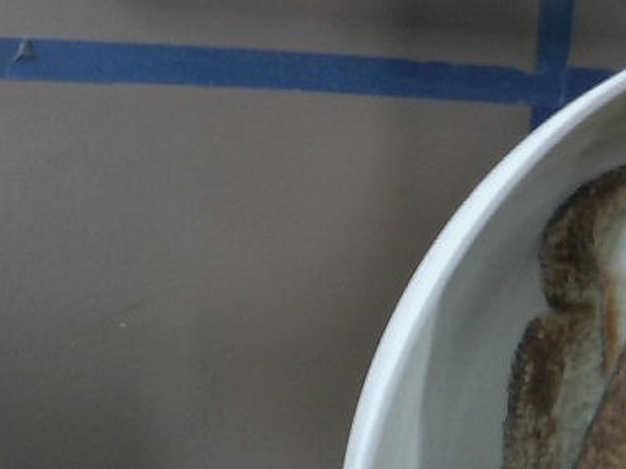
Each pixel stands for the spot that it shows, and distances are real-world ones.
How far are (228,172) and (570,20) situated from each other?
10.7cm

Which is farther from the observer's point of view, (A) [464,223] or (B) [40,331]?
(B) [40,331]

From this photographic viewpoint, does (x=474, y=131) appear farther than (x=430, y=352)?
Yes

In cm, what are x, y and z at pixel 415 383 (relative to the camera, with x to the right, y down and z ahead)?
(2.3, 3.3, 16.8)

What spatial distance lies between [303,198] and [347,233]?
0.016 metres

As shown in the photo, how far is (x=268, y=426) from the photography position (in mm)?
220

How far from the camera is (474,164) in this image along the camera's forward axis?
0.224 meters

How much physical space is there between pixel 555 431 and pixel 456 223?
56 mm

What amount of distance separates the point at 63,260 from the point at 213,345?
4.8cm

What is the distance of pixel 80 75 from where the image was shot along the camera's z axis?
0.199 m

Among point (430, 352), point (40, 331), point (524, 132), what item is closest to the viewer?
point (430, 352)

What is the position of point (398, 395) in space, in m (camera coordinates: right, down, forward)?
(0.018, 0.035, 0.164)

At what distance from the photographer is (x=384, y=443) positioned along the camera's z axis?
16.1cm

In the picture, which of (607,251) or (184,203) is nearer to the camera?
(607,251)

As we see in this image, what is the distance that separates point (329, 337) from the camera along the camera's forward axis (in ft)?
0.724

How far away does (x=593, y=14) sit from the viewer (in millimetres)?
225

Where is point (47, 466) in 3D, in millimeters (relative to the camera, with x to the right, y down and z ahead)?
(-75, 65, 210)

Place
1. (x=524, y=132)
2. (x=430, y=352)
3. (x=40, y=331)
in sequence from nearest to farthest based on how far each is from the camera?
1. (x=430, y=352)
2. (x=40, y=331)
3. (x=524, y=132)

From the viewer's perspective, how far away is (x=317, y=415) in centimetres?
22.2

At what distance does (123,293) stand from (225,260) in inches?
1.16

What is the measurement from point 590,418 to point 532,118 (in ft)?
0.291

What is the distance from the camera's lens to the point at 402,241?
222mm

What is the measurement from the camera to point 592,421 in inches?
7.10
